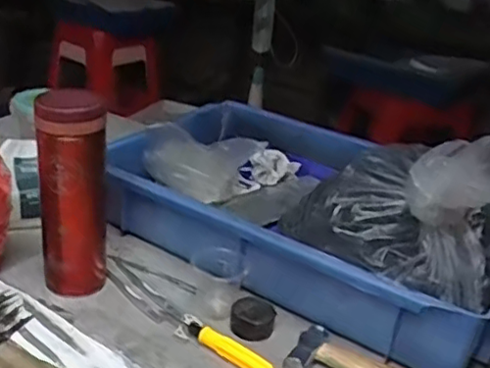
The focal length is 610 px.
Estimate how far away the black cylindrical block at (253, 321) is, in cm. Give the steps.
Endpoints: (230, 314), (276, 314)
True size ≈ 4.2 cm
Apparent size = 276 - 230 = 46 px
Depth = focal length * true size / apparent size = 610 * 4.2 / 46 = 55.7 cm
